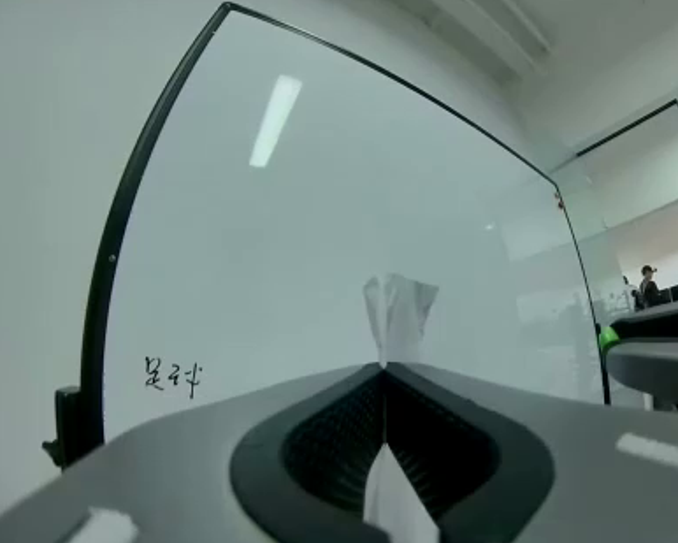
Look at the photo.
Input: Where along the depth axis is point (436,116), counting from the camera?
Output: ~48.9 cm
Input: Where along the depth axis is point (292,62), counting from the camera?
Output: ~34.3 cm
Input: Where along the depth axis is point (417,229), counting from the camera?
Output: ~36.8 cm
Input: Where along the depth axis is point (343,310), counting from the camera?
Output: ~28.8 cm
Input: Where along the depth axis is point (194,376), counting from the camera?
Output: ~21.5 cm
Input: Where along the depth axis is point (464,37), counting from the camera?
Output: ~160.3 cm
